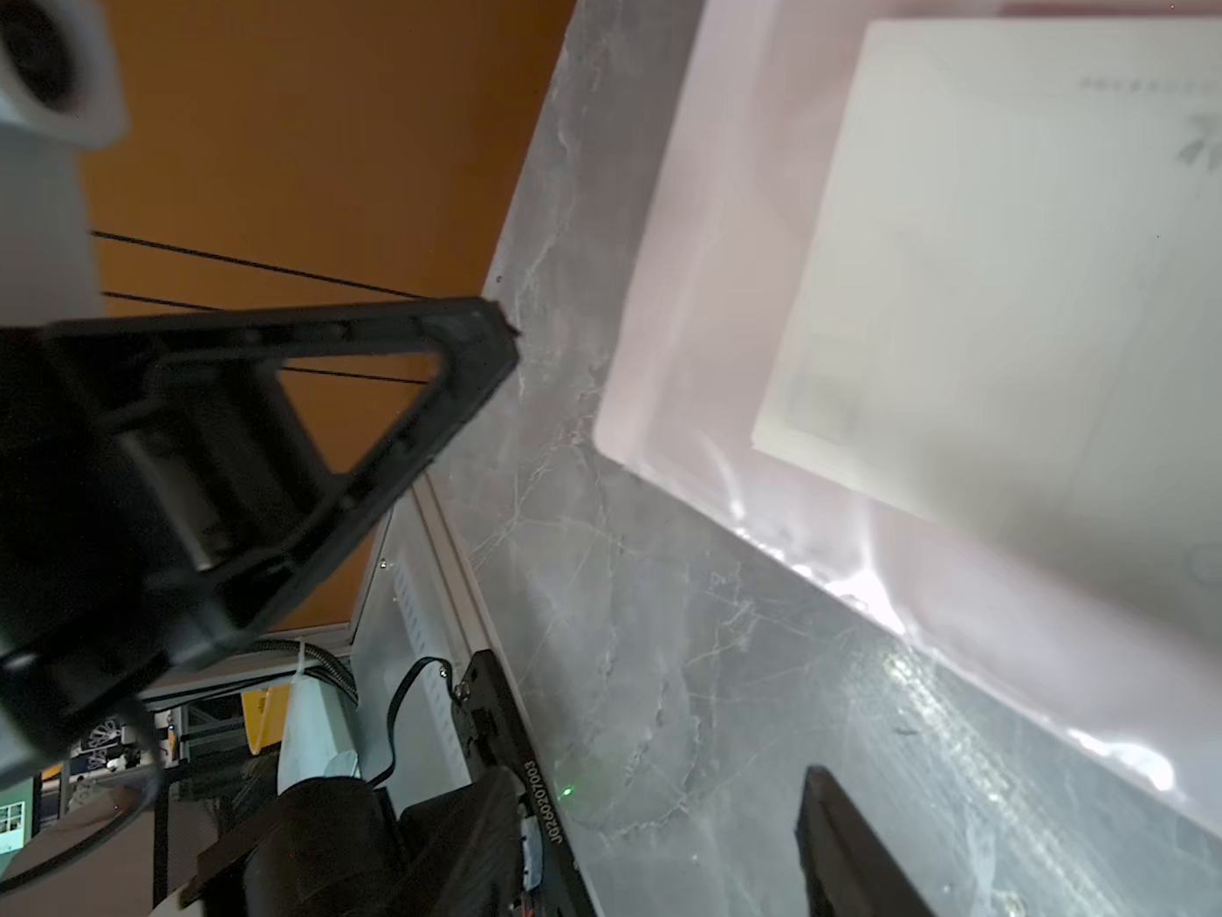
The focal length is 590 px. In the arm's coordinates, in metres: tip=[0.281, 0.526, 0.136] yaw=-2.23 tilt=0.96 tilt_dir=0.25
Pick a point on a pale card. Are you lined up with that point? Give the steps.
Pale card: pixel (1105, 271)
Going straight down, the gripper lands at: (957, 672)
Offset right in the image ≈ 0.048 m
Offset up in the image ≈ 0.087 m
Image right, in the arm's axes = (cos(yaw), sin(yaw)) = (cos(-2.23), sin(-2.23)) = (-0.612, -0.790)
Image up, in the arm's axes = (-sin(yaw), cos(yaw)) = (0.790, -0.612)
Move = offset right × image right + offset up × image up = 0.048 × (-0.612, -0.790) + 0.087 × (0.790, -0.612) = (0.039, -0.091) m
New position = tip + move = (0.281, 0.526) + (0.039, -0.091) = (0.320, 0.435) m
Length of the move = √(0.039² + (-0.091)²) = 0.099 m
Lined up (within 0.02 m)? 0.099 ≥ 0.02, so no
